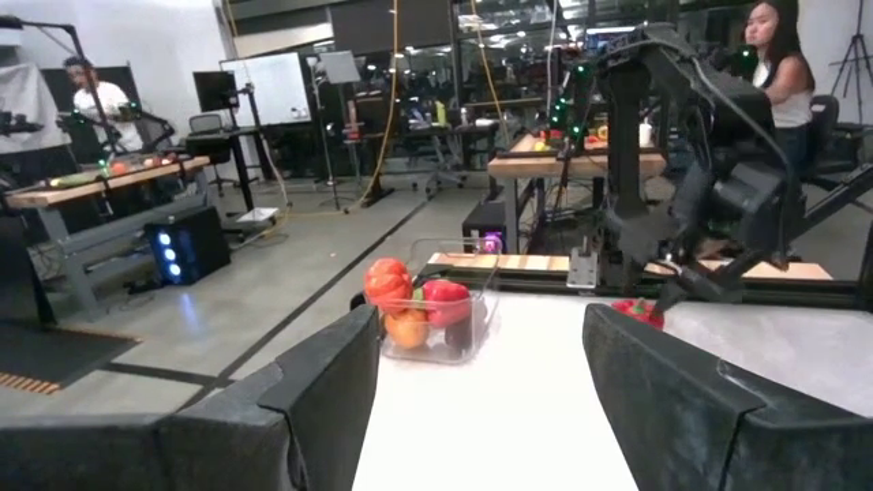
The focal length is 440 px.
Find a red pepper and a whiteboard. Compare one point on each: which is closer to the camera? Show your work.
Red pepper: pixel (446, 295), depth ~ 67.8 cm
Whiteboard: pixel (274, 74), depth ~ 448.7 cm
Comparison: 67.8 < 448.7
Answer: red pepper
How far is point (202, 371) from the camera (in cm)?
220.1
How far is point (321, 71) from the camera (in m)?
4.470
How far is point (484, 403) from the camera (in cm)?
56.3
